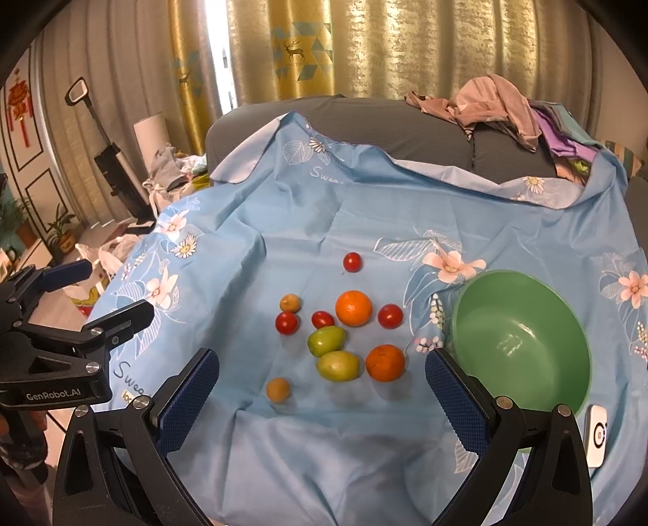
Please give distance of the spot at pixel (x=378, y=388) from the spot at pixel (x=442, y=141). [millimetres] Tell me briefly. About 580 mm, straight-line.
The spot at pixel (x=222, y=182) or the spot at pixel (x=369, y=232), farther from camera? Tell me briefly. The spot at pixel (x=222, y=182), by depth.
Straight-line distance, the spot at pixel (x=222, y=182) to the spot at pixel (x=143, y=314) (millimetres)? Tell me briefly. 651 mm
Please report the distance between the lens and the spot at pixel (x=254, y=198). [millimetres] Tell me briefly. It's roughly 541 mm from the lens.
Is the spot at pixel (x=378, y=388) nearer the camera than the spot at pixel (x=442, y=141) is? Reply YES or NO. YES
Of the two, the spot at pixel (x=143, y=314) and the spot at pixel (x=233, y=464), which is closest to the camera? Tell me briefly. That's the spot at pixel (x=143, y=314).
